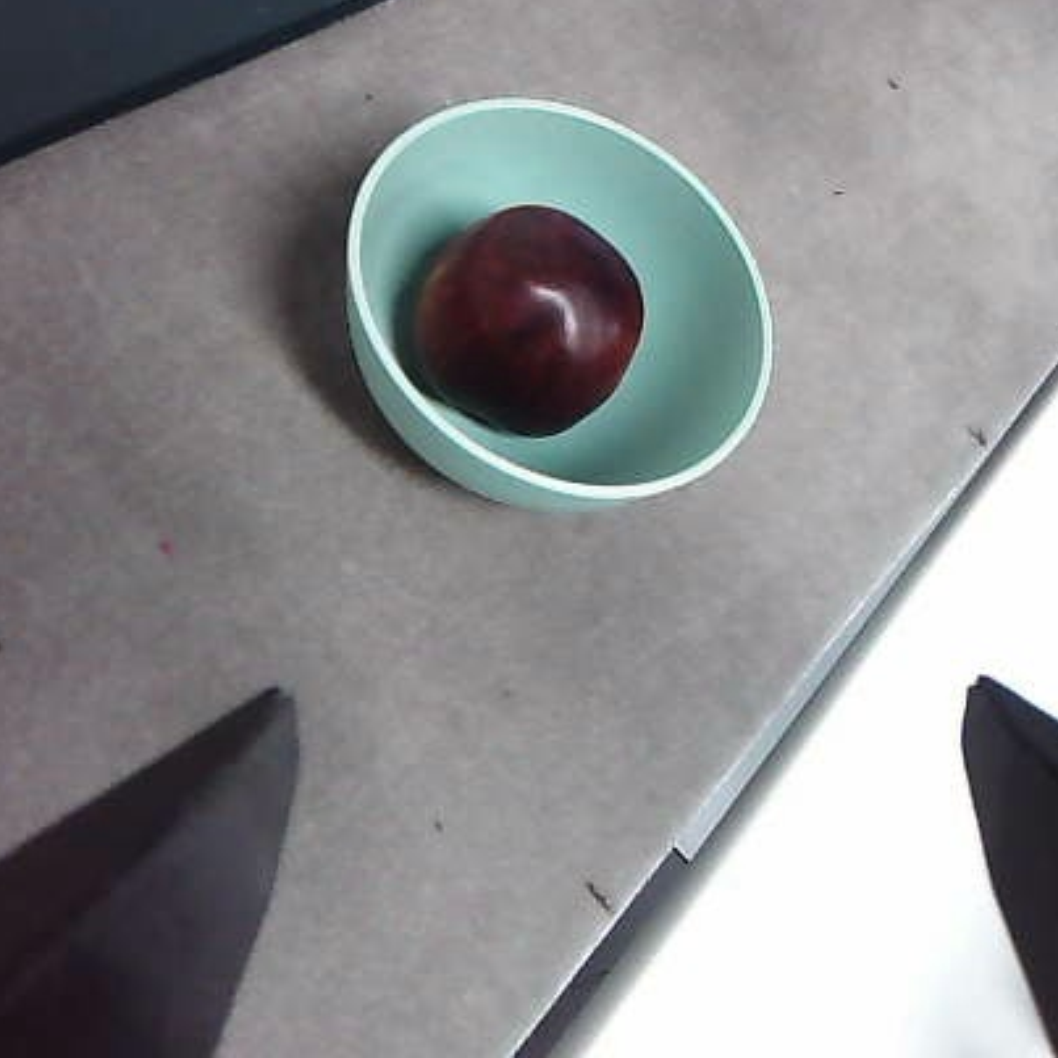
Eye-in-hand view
Prompt: Would a sticker reading 'bigger of the pair' be misplaced if it went on the bowl at column 484, row 158 rather than the red apple?
Response: no

Prompt: Placing ten identical items end to end, which would make the shorter row: ten of the red apple or the bowl at column 484, row 158?
Response: the red apple

